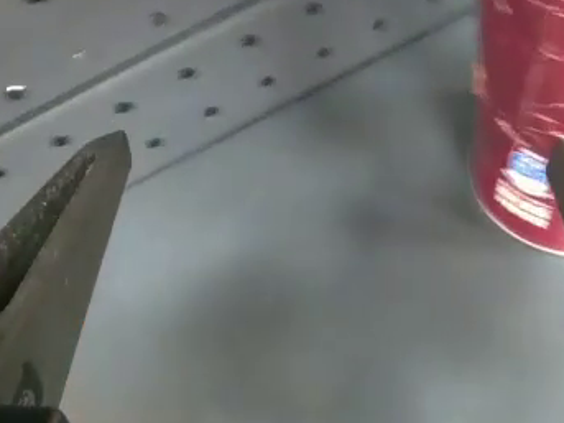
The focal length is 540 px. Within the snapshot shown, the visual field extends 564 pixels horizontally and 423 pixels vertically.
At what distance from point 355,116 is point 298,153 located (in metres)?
0.028

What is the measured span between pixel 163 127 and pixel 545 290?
0.483 feet

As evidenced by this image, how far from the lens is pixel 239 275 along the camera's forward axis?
202mm

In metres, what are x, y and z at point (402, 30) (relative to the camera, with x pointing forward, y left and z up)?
(0.217, -0.050, 0.074)

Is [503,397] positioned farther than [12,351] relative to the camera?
Yes

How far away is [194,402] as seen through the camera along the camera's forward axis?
0.187 m

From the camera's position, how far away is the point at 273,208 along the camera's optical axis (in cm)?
20.9

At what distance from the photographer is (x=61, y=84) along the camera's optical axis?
0.172 meters

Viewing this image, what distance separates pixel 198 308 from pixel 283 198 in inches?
2.05

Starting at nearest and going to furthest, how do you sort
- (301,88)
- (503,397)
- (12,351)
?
(12,351) < (503,397) < (301,88)

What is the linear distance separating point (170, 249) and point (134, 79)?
0.216ft

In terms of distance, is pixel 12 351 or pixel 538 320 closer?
pixel 12 351

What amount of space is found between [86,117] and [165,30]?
4.2 cm

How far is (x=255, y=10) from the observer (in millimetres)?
179

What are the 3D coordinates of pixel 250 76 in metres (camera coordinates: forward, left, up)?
(0.203, 0.011, 0.051)

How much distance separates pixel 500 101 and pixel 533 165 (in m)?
0.021

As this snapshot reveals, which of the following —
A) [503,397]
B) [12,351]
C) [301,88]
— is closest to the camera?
[12,351]

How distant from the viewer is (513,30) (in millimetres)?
108

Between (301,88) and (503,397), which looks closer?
(503,397)

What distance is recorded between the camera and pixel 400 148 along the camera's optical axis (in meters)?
0.208

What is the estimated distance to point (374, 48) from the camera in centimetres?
21.9

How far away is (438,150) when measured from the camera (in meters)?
0.205

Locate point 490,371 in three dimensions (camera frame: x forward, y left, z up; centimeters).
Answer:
(17.1, -6.7, -5.0)
